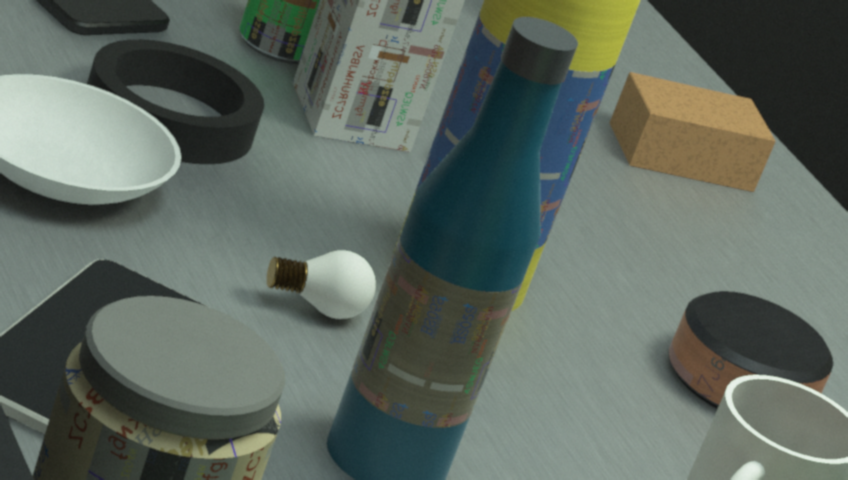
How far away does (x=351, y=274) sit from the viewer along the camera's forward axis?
1.329 metres

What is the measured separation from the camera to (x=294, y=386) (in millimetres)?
1278

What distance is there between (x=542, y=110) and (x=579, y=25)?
0.601 ft

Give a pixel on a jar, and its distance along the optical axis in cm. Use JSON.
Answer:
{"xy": [164, 397], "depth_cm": 99.8}

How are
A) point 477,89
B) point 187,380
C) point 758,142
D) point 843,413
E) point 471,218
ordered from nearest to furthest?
1. point 187,380
2. point 471,218
3. point 843,413
4. point 477,89
5. point 758,142

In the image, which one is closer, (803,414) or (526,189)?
(526,189)

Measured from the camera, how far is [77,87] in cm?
142.7

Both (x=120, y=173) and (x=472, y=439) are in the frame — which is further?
(x=120, y=173)

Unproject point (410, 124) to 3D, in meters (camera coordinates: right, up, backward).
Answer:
(-0.008, 0.068, -1.537)

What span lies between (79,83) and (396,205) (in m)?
0.192

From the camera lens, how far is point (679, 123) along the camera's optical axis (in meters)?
1.621

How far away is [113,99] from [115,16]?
14.8 centimetres

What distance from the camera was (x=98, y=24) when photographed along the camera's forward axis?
5.077ft

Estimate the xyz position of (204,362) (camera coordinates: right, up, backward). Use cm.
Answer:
(-8.6, -4.8, -102.9)

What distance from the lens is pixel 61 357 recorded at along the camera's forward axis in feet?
3.996

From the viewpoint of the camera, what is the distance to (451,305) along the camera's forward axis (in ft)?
3.852

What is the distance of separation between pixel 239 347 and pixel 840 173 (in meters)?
3.122

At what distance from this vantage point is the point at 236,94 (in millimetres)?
1498

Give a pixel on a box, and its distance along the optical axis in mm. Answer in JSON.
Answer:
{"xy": [691, 132], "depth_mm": 1626}
